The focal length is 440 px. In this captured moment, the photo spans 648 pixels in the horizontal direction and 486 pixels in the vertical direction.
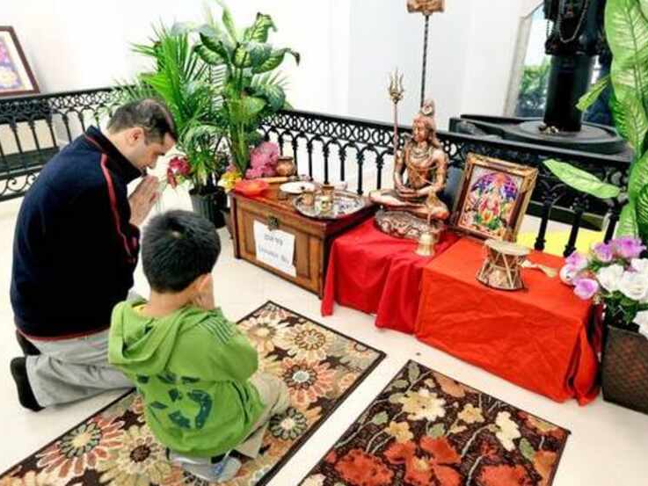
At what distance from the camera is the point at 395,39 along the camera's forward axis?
4.74 meters

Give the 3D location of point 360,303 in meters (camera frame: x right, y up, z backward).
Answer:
(0.19, -0.32, -2.30)

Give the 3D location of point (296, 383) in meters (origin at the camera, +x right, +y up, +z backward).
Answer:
(-0.12, -0.60, -1.87)

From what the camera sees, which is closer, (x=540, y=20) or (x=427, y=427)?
(x=427, y=427)

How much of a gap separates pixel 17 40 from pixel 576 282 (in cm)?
625

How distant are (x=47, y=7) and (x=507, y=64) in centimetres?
572

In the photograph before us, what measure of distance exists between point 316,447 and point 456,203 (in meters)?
1.33

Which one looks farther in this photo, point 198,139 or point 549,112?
point 549,112

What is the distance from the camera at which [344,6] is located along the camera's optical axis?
390 centimetres

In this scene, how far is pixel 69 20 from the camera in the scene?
16.1 ft

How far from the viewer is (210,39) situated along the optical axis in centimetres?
264

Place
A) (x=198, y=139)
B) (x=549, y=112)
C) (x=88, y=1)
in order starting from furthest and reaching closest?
(x=88, y=1) → (x=549, y=112) → (x=198, y=139)

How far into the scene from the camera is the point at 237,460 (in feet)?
4.91

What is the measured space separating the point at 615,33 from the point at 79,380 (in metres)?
2.37

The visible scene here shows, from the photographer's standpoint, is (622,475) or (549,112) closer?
(622,475)

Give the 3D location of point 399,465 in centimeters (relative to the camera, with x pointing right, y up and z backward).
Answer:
(26, -76, -151)

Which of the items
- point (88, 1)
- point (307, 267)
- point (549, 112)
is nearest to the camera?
point (307, 267)

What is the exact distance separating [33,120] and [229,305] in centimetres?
324

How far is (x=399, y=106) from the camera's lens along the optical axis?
5550mm

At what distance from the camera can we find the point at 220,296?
251 centimetres

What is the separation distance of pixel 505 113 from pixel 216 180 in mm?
4598

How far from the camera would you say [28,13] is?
5.22m

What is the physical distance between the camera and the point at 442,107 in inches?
246
